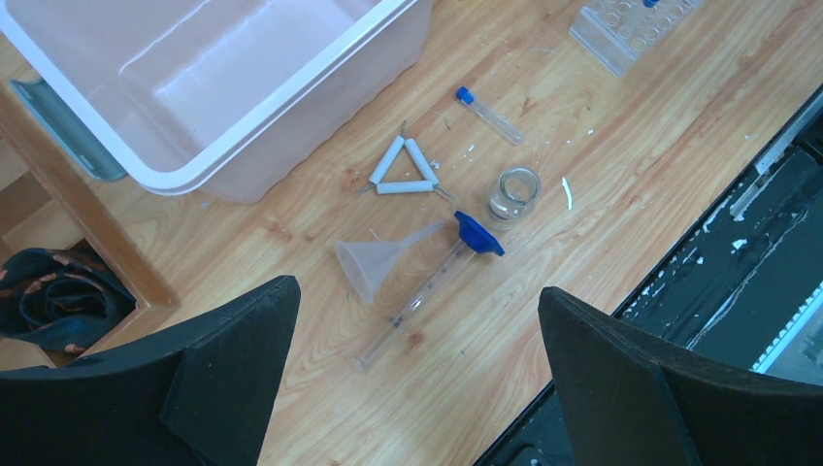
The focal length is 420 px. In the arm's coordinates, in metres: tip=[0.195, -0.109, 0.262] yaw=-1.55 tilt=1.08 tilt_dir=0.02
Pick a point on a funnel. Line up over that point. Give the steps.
Funnel: pixel (367, 257)
Spot straight below the gripper: (421, 312)
Offset right in the image ≈ -0.049 m
Offset up in the image ≈ 0.045 m
Image right, in the arm's axes = (cos(yaw), sin(yaw)) = (cos(-1.55), sin(-1.55)) = (0.021, -1.000)
Image up, in the arm's axes = (-sin(yaw), cos(yaw)) = (1.000, 0.021)
Move = offset right × image right + offset up × image up = -0.049 × (0.021, -1.000) + 0.045 × (1.000, 0.021) = (0.044, 0.050) m
Goal = tip + move = (0.195, -0.109) + (0.044, 0.050) = (0.239, -0.059) m
Length of the move = √(0.044² + 0.050²) = 0.067 m
Lined up before moving (within 0.02 m)? 0.067 ≥ 0.02, so no
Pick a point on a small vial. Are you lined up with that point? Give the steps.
Small vial: pixel (487, 114)
Spot straight below the gripper: (421, 312)
Offset right in the image ≈ 0.064 m
Offset up in the image ≈ 0.202 m
Image right, in the arm's axes = (cos(yaw), sin(yaw)) = (cos(-1.55), sin(-1.55)) = (0.021, -1.000)
Image up, in the arm's axes = (-sin(yaw), cos(yaw)) = (1.000, 0.021)
Move = offset right × image right + offset up × image up = 0.064 × (0.021, -1.000) + 0.202 × (1.000, 0.021) = (0.203, -0.060) m
Goal = tip + move = (0.195, -0.109) + (0.203, -0.060) = (0.398, -0.169) m
Length of the move = √(0.203² + (-0.060)²) = 0.212 m
Lined up (within 0.02 m)? 0.212 ≥ 0.02, so no
